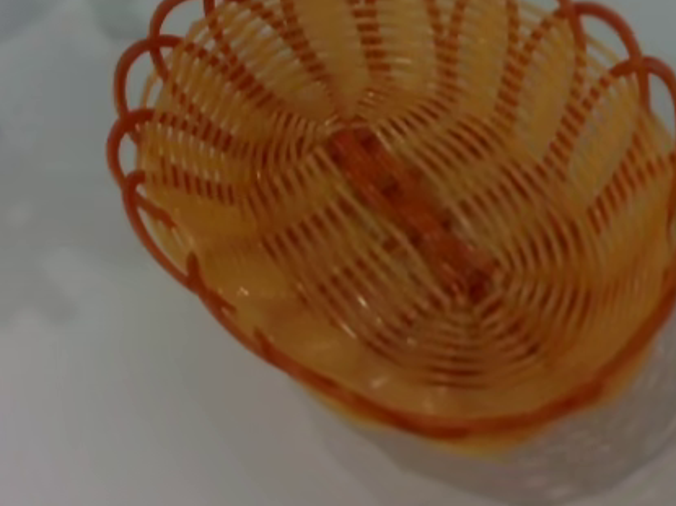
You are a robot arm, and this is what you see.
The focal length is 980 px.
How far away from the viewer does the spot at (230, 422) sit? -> About 24.9 centimeters from the camera.
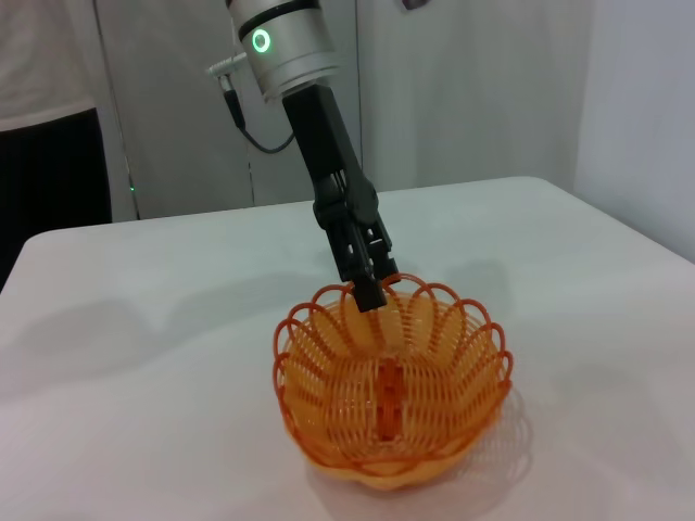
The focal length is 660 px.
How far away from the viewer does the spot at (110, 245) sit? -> About 56.2 centimeters from the camera.
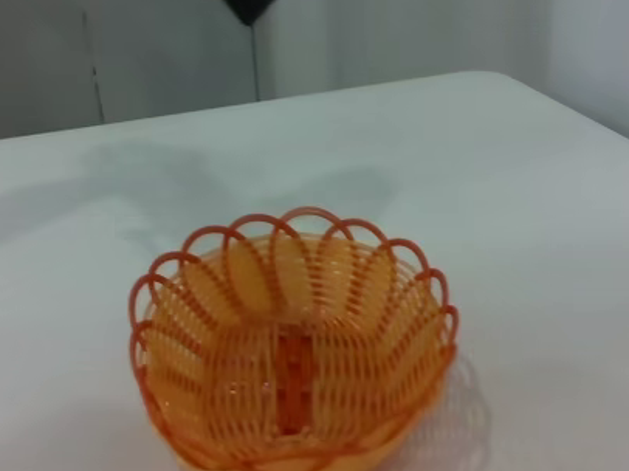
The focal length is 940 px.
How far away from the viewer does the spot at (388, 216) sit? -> About 51.8 centimeters from the camera.
